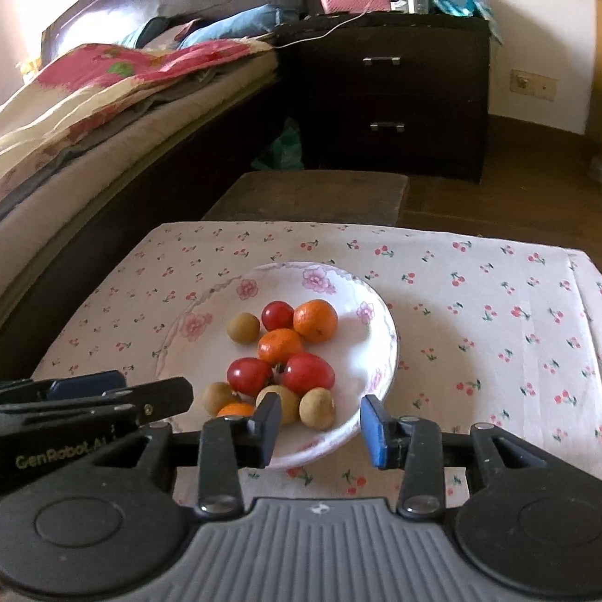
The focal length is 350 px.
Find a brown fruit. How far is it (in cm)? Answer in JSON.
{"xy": [316, 408], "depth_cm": 21.6}
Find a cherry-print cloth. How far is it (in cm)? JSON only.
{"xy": [502, 334], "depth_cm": 25.9}
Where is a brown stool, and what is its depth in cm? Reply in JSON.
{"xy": [312, 195], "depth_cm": 46.1}
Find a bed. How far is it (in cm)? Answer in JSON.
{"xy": [62, 130], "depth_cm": 31.8}
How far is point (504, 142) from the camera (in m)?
1.028
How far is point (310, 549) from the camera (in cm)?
4.6
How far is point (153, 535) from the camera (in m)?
0.044
